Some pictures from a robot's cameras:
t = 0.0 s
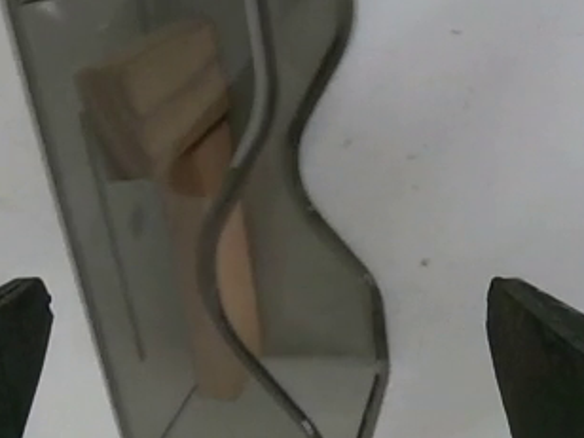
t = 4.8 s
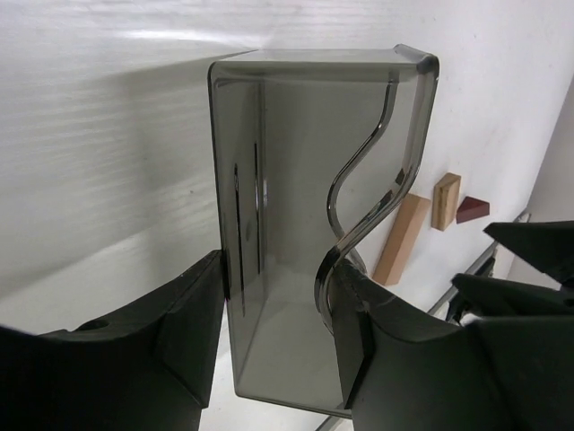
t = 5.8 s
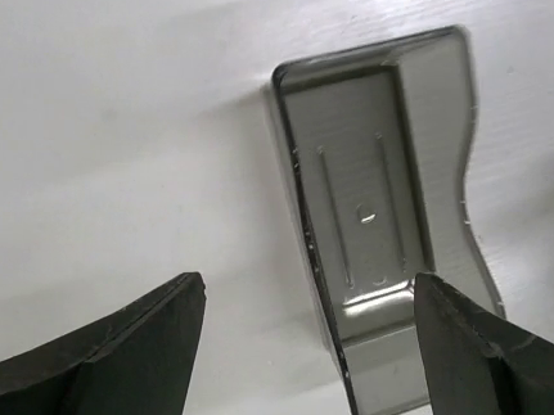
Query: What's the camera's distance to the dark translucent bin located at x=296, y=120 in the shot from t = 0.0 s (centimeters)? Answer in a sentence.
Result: The camera sees the dark translucent bin located at x=296, y=120 in the shot from t = 0.0 s at a depth of 23.4 cm.
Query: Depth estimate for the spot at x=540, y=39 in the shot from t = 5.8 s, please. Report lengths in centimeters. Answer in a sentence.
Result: The camera sees the spot at x=540, y=39 in the shot from t = 5.8 s at a depth of 26.3 cm.
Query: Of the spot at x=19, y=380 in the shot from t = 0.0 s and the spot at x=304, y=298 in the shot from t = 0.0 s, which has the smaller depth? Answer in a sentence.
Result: For the spot at x=19, y=380 in the shot from t = 0.0 s versus the spot at x=304, y=298 in the shot from t = 0.0 s, closer to the camera is the spot at x=19, y=380 in the shot from t = 0.0 s.
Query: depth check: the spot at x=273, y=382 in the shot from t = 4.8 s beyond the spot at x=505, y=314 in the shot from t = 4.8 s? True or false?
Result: false
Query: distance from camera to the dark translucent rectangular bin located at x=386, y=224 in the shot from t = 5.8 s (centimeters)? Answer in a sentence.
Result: Looking through the camera, the dark translucent rectangular bin located at x=386, y=224 in the shot from t = 5.8 s is about 27.1 cm away.
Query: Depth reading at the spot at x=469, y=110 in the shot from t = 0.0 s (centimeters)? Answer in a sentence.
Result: From where the picture was taken, the spot at x=469, y=110 in the shot from t = 0.0 s is about 22.2 cm away.
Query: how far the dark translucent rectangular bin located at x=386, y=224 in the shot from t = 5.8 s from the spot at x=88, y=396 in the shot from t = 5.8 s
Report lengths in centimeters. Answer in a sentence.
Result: A string stretched from the dark translucent rectangular bin located at x=386, y=224 in the shot from t = 5.8 s to the spot at x=88, y=396 in the shot from t = 5.8 s would measure 21.1 cm.
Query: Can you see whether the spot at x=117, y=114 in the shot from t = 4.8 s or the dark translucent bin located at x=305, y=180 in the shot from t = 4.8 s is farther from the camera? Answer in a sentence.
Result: Comparing how far the spot at x=117, y=114 in the shot from t = 4.8 s and the dark translucent bin located at x=305, y=180 in the shot from t = 4.8 s are from the camera, the farther is the dark translucent bin located at x=305, y=180 in the shot from t = 4.8 s.
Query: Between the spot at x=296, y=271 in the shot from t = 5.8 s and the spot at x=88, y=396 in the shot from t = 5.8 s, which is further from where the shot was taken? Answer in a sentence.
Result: Between the spot at x=296, y=271 in the shot from t = 5.8 s and the spot at x=88, y=396 in the shot from t = 5.8 s, the one that lies farther from the camera is the spot at x=296, y=271 in the shot from t = 5.8 s.
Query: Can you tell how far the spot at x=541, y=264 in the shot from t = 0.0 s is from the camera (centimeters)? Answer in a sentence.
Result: Measured from the camera, the spot at x=541, y=264 in the shot from t = 0.0 s is 24.0 cm away.
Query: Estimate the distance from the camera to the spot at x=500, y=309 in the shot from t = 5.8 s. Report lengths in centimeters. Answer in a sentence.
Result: In camera coordinates, the spot at x=500, y=309 in the shot from t = 5.8 s has a depth of 29.1 cm.
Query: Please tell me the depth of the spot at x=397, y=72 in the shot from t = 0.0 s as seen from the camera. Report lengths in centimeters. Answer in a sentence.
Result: The spot at x=397, y=72 in the shot from t = 0.0 s is at a depth of 22.1 cm.
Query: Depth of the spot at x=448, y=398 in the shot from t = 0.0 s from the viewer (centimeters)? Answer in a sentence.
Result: In camera coordinates, the spot at x=448, y=398 in the shot from t = 0.0 s has a depth of 27.0 cm.
